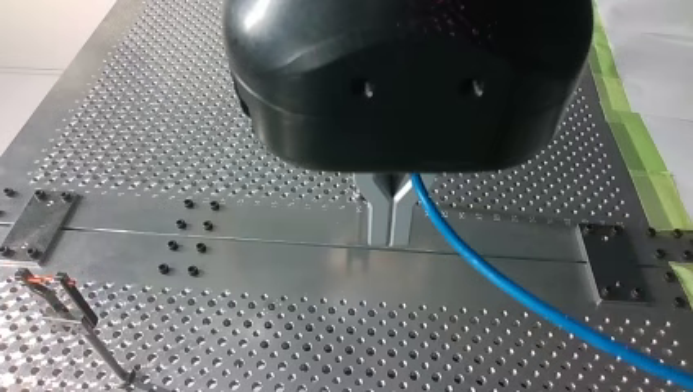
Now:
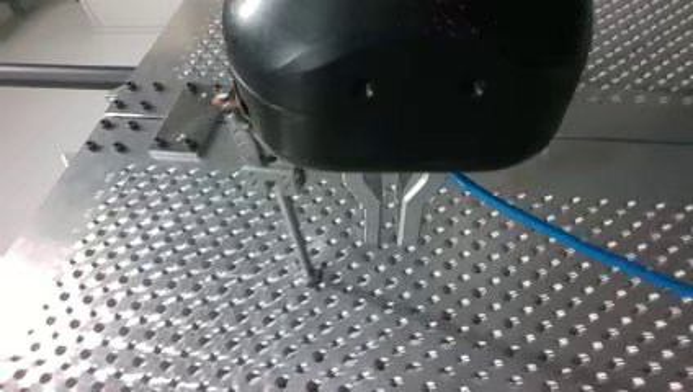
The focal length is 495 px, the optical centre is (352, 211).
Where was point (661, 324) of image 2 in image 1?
out of view
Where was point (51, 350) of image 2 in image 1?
out of view
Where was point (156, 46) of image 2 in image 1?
[12, 148]
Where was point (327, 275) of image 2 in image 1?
[139, 376]
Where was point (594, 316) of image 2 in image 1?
out of view
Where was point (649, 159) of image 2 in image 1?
[405, 267]
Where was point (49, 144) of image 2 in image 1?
out of view
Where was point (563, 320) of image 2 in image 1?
out of view
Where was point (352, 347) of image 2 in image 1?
out of view
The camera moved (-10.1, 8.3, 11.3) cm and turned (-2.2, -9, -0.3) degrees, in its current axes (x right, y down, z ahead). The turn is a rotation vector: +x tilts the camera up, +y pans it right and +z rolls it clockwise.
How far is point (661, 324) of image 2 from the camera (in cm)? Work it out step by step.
Match in image 1: out of view, so can't triangulate
Estimated depth ≈ 31.6 cm
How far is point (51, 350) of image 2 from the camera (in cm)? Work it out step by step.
Match in image 1: out of view, so can't triangulate
Estimated depth ≈ 34.6 cm
